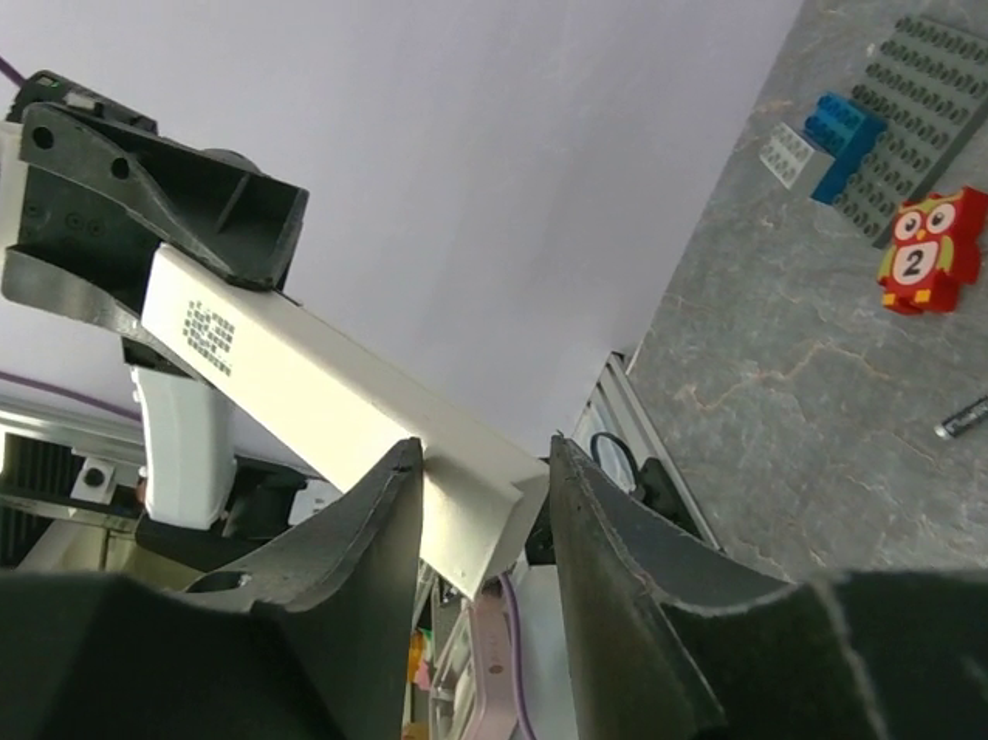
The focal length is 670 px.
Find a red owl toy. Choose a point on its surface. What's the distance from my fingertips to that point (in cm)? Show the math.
Where the fingertips would meet: at (486, 450), depth ≈ 14.9 cm
Red owl toy: at (931, 259), depth ≈ 38.5 cm
Ahead = object depth − fingertip depth = 38.5 − 14.9 = 23.6 cm
Right of the fingertips ≈ 25.6 cm
Down from the fingertips ≈ -8.3 cm
Total distance = √(ahead² + right² + down²) = √(23.6² + 25.6² + (-8.3)²) = 35.8 cm
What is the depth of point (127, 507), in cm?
82.1
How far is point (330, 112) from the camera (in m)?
0.692
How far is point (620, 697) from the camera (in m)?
0.074
